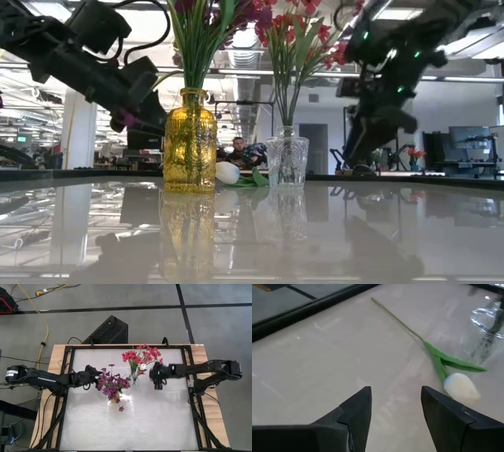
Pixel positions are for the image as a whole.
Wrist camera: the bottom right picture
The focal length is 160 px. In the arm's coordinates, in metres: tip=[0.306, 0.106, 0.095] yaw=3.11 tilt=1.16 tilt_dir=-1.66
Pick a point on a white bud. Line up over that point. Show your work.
White bud: pixel (461, 385)
Going straight down, the gripper lands at: (381, 444)
Gap right in the image ≈ 0.097 m
Gap up in the image ≈ 0.060 m
Image right, in the arm's axes = (cos(yaw), sin(yaw)) = (cos(3.11), sin(3.11)) = (-1.000, 0.032)
Image up, in the arm's axes = (-sin(yaw), cos(yaw)) = (-0.032, -1.000)
Move = gap right × image right + gap up × image up = 0.097 × (-1.000, 0.032) + 0.060 × (-0.032, -1.000) = (-0.099, -0.057) m
New position = tip + move = (0.306, 0.106) + (-0.099, -0.057) = (0.207, 0.049) m
Length of the move = √((-0.099)² + (-0.057)²) = 0.114 m
Lined up before moving (within 0.02 m)? 0.114 ≥ 0.02, so no
